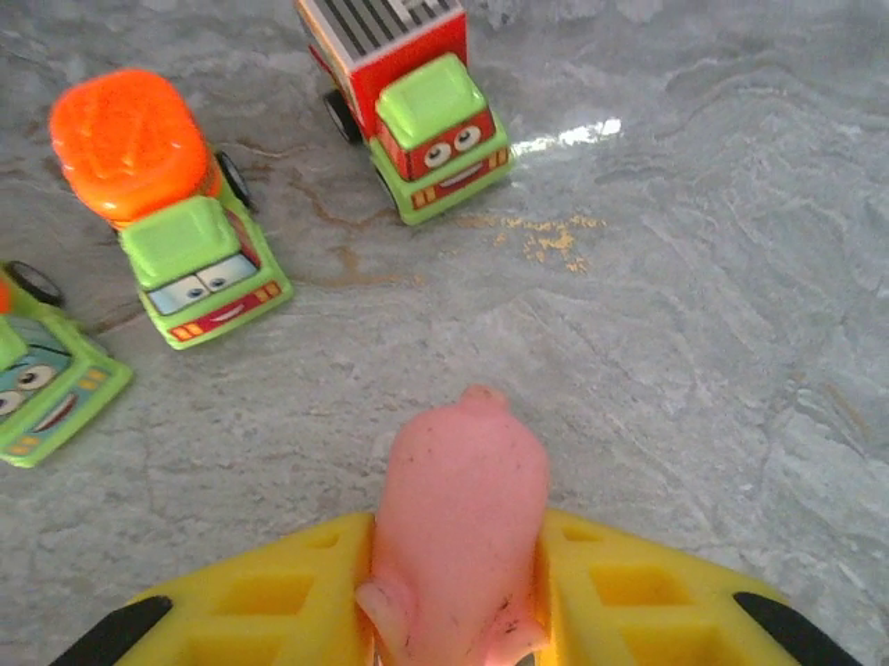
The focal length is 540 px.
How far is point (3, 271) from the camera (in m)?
0.121
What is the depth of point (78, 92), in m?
0.104
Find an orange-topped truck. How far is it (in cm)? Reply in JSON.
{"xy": [136, 158], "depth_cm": 10.0}
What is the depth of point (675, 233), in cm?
12.8
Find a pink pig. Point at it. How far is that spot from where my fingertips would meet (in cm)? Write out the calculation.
Where the fingertips would meet: at (452, 538), depth: about 9.3 cm
Pink pig: at (446, 597), depth: about 7.9 cm
Forward = object depth - fingertip depth = 7.9 - 9.3 = -1.4 cm
Right of the fingertips: about -0.1 cm
Down from the fingertips: about 0.3 cm
Total distance = sqrt(forward^2 + right^2 + down^2) = sqrt((-1.4)^2 + (-0.1)^2 + 0.3^2) = 1.4 cm
